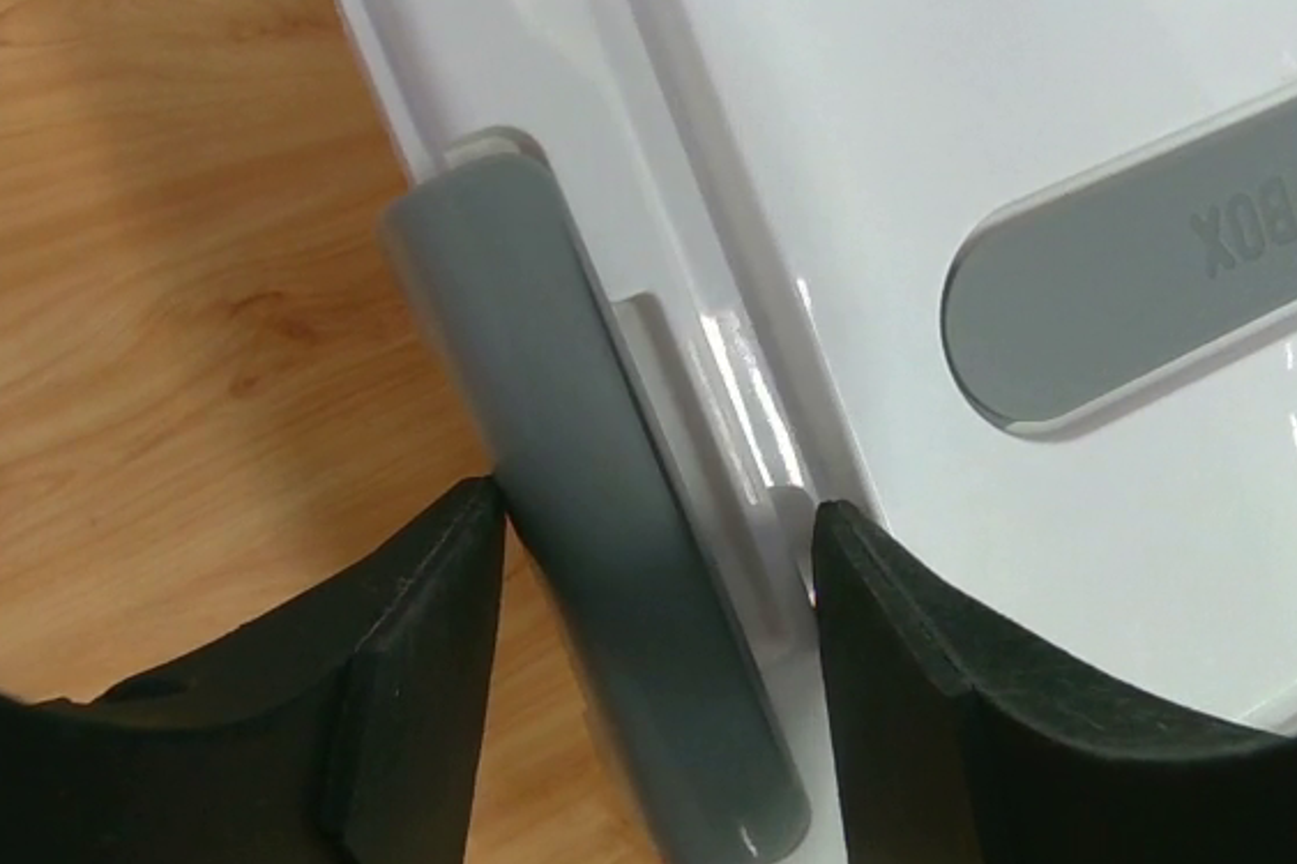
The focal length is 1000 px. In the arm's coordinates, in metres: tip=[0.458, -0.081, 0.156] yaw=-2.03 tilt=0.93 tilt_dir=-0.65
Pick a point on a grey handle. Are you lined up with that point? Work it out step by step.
Grey handle: pixel (480, 229)
Going straight down, the gripper lands at: (660, 514)
Gap right in the image ~ -0.029 m
Gap up in the image ~ 0.038 m
Image right, in the arm's axes = (cos(yaw), sin(yaw)) = (cos(-2.03), sin(-2.03)) = (-0.443, -0.896)
Image up, in the arm's axes = (-sin(yaw), cos(yaw)) = (0.896, -0.443)
Move = gap right * image right + gap up * image up = -0.029 * (-0.443, -0.896) + 0.038 * (0.896, -0.443) = (0.047, 0.009) m
Goal = tip + move = (0.458, -0.081) + (0.047, 0.009) = (0.505, -0.072) m
Length of the move = sqrt(0.047**2 + 0.009**2) = 0.048 m
Lined up (within 0.02 m)? 0.048 >= 0.02, so no
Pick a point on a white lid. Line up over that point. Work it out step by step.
White lid: pixel (821, 33)
Going straight down, the gripper lands at: (660, 514)
Gap right in the image ~ 0.018 m
Gap up in the image ~ 0.069 m
Image right, in the arm's axes = (cos(yaw), sin(yaw)) = (cos(-2.03), sin(-2.03)) = (-0.443, -0.896)
Image up, in the arm's axes = (-sin(yaw), cos(yaw)) = (0.896, -0.443)
Move = gap right * image right + gap up * image up = 0.018 * (-0.443, -0.896) + 0.069 * (0.896, -0.443) = (0.054, -0.047) m
Goal = tip + move = (0.458, -0.081) + (0.054, -0.047) = (0.512, -0.128) m
Length of the move = sqrt(0.054**2 + (-0.047)**2) = 0.072 m
Lined up before moving (within 0.02 m)? 0.072 >= 0.02, so no
